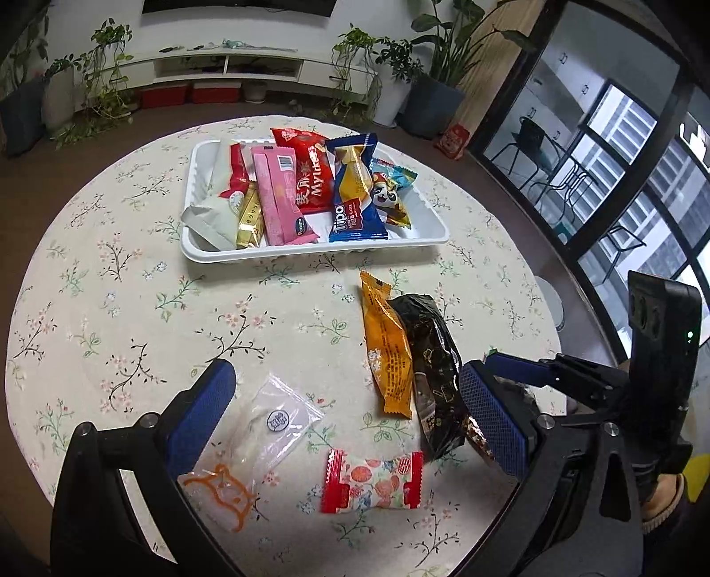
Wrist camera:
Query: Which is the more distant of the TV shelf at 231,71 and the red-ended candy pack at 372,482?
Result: the TV shelf
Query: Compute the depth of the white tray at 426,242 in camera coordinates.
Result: 31.5 cm
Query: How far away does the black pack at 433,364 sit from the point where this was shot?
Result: 22.0 cm
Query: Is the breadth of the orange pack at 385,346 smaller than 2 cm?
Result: nope
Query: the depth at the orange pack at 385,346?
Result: 23.0 cm
